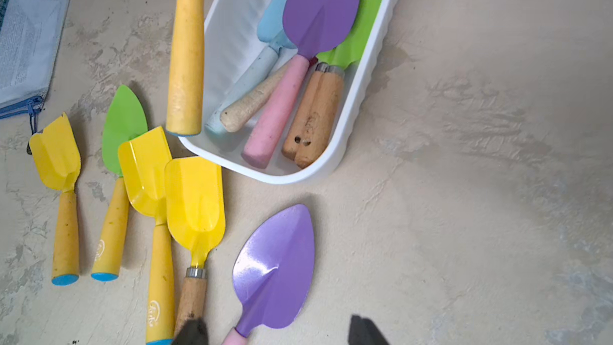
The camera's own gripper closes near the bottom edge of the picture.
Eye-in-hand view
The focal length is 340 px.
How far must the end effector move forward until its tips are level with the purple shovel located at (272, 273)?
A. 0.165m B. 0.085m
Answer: A
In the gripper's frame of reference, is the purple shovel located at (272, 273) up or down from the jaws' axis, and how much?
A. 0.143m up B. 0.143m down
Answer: B
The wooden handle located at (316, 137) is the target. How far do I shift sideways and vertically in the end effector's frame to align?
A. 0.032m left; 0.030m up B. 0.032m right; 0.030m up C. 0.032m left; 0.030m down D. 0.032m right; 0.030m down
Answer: D
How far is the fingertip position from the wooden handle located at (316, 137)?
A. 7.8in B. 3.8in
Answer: A
